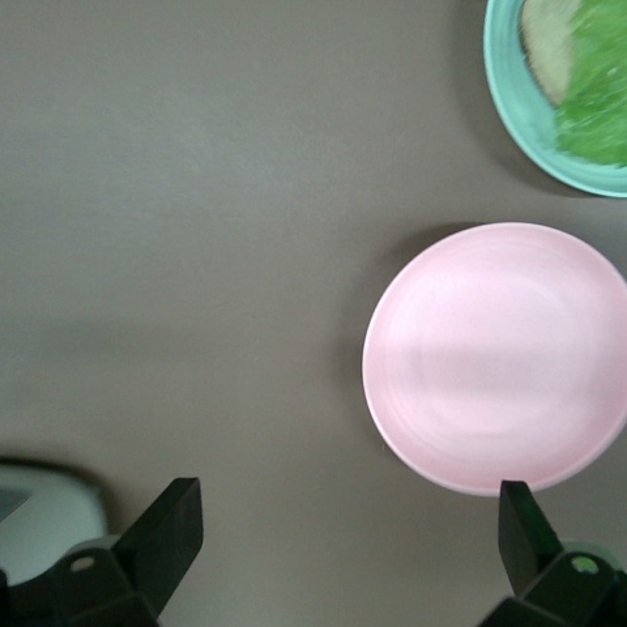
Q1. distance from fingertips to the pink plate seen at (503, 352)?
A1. 24.0 cm

